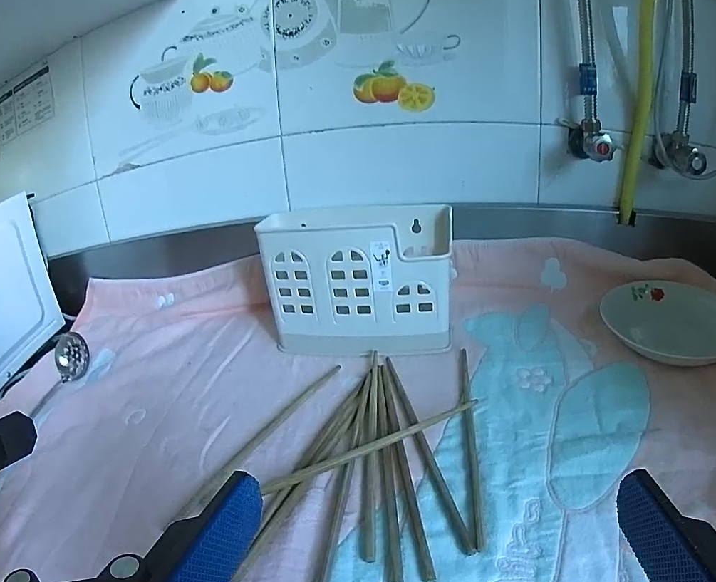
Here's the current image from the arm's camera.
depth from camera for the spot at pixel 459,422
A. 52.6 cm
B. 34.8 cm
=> B.
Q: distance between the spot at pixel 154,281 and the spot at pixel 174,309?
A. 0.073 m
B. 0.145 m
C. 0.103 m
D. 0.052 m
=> A.
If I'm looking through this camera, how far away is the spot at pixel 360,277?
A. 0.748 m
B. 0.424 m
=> B.
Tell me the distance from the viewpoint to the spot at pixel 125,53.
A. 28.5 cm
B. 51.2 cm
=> B.
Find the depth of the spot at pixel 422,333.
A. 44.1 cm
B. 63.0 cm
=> A.
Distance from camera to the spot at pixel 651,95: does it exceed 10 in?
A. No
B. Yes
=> B.
